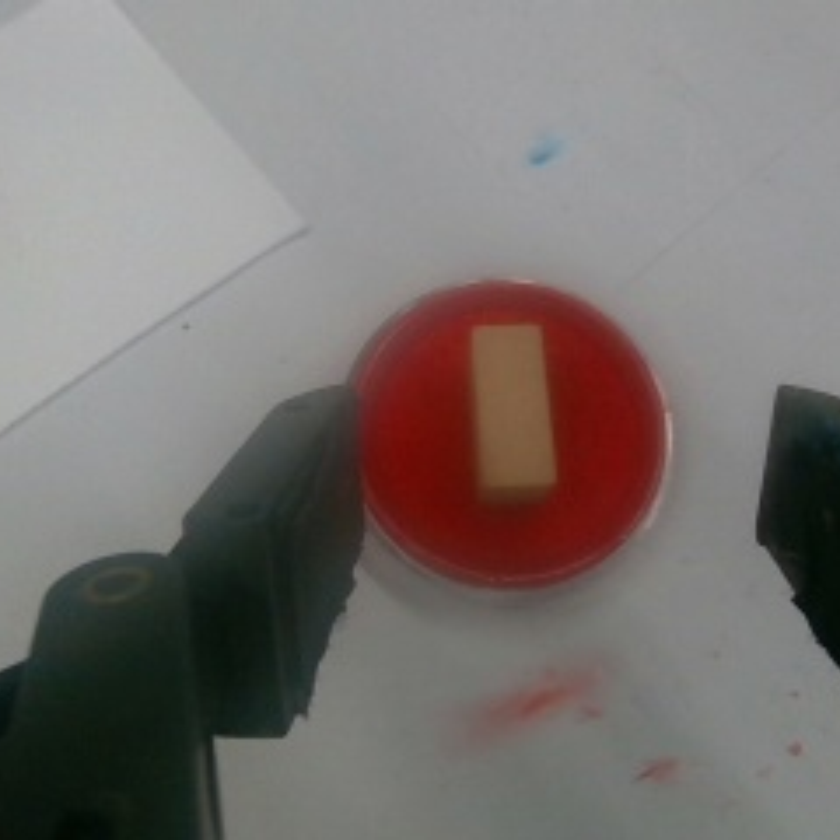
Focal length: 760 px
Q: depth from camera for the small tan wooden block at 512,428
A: 15.5 centimetres
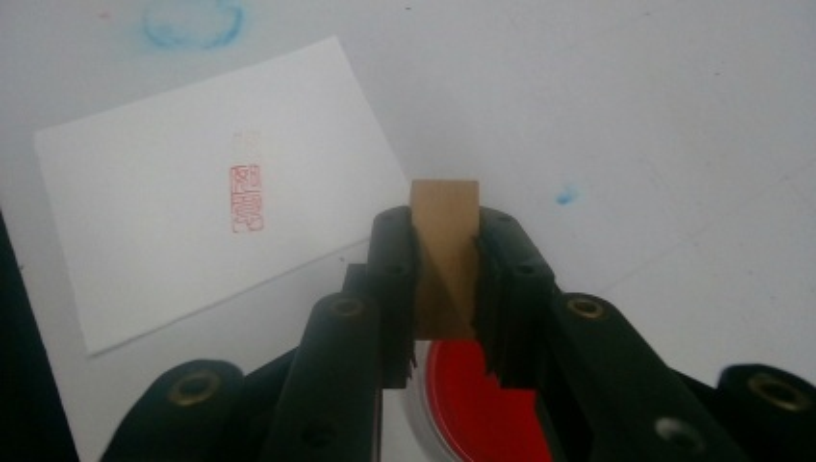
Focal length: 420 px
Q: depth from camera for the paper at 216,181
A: 18.6 centimetres
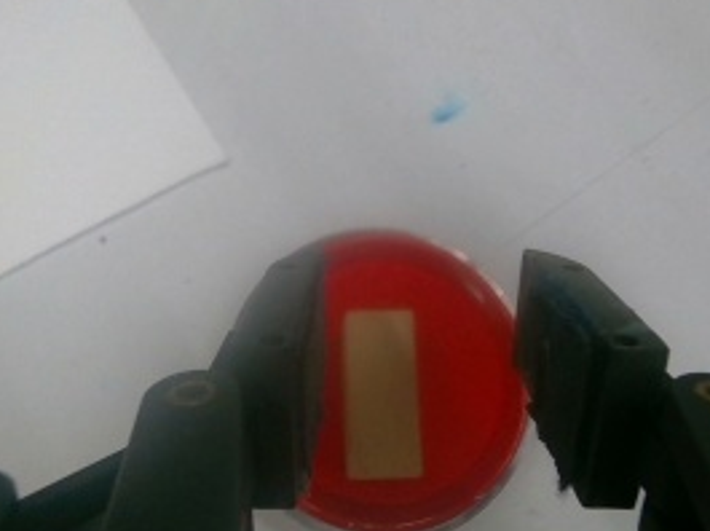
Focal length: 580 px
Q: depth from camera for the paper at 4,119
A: 17.0 centimetres
